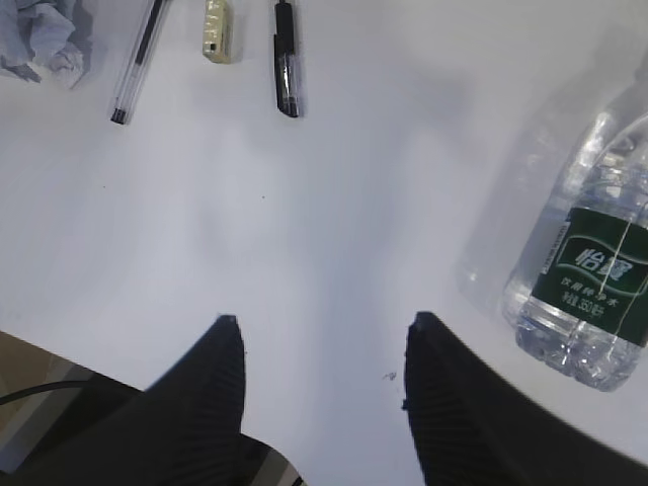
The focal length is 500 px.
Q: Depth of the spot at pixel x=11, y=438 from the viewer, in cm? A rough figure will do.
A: 64 cm
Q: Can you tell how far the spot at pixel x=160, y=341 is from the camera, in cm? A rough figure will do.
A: 33 cm
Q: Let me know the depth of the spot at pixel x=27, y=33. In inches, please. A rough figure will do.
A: 11 in
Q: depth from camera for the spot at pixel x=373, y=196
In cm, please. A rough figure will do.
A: 31 cm
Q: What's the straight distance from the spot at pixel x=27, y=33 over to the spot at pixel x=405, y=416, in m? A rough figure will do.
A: 0.32 m
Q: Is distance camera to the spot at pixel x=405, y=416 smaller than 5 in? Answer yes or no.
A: no
